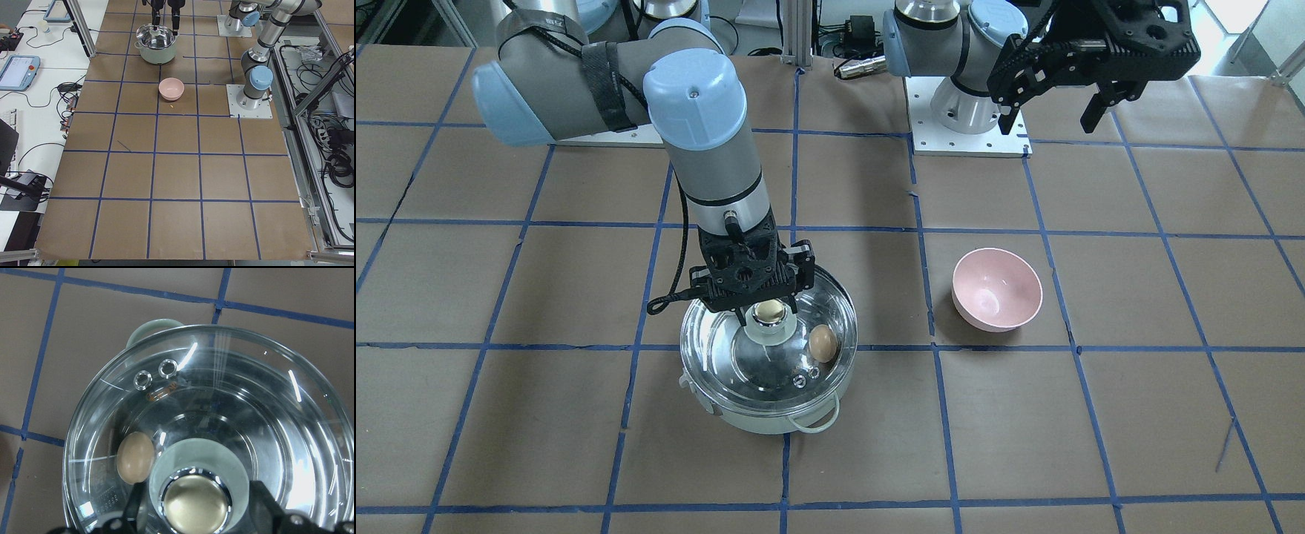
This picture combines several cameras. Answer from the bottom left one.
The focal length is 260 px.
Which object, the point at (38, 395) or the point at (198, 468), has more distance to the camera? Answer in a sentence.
Of the pair the point at (38, 395) and the point at (198, 468), the one farther out is the point at (38, 395).
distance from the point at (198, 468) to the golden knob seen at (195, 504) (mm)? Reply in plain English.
Straight-line distance, the point at (198, 468) to the golden knob seen at (195, 504): 21 mm.
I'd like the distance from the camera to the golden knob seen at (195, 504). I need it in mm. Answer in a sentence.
Along the camera's viewing axis, the golden knob seen at (195, 504) is 151 mm out.
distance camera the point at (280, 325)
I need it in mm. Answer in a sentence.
From the lens, the point at (280, 325) is about 343 mm away.
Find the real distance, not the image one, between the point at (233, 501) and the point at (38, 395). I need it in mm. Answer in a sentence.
The distance separating the point at (233, 501) and the point at (38, 395) is roughly 336 mm.
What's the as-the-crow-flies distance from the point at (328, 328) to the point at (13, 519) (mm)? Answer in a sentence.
As the crow flies, the point at (328, 328) to the point at (13, 519) is 516 mm.
